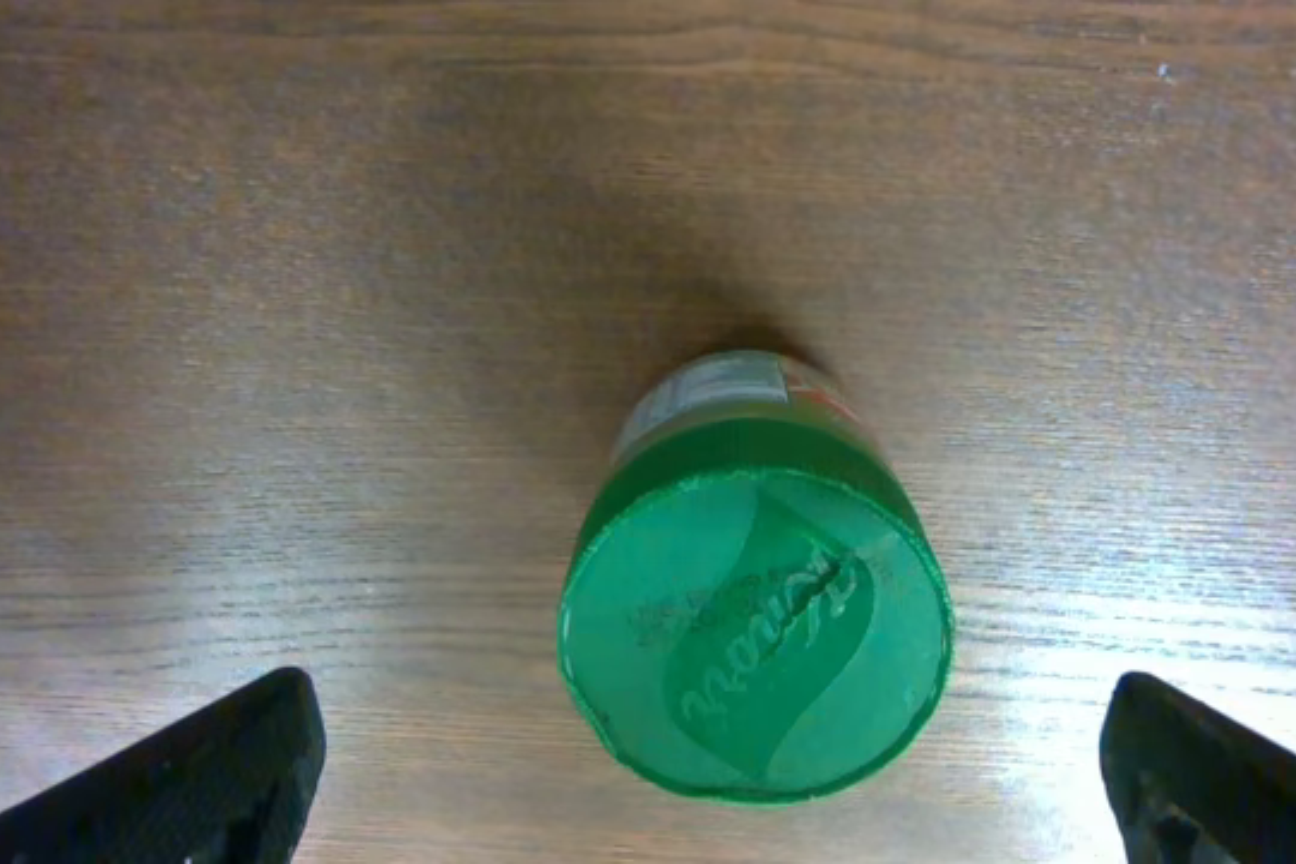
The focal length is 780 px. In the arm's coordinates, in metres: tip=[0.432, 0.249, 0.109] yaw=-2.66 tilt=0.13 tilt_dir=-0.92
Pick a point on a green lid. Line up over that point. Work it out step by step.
Green lid: at (759, 610)
Where the gripper would land: (707, 595)
Offset right in the image: about 0.009 m
Offset up in the image: about -0.002 m
Image right, in the arm's axes = (cos(yaw), sin(yaw)) = (cos(-2.66), sin(-2.66)) = (-0.886, -0.463)
Image up, in the arm's axes = (-sin(yaw), cos(yaw)) = (0.463, -0.886)
Move = offset right * image right + offset up * image up = 0.009 * (-0.886, -0.463) + (-0.002) * (0.463, -0.886) = (-0.009, -0.002) m
New position = tip + move = (0.432, 0.249) + (-0.009, -0.002) = (0.423, 0.247) m
Distance to move = sqrt((-0.009)^2 + (-0.002)^2) = 0.009 m
Lined up to begin with (within 0.02 m)? 0.009 < 0.02, so yes
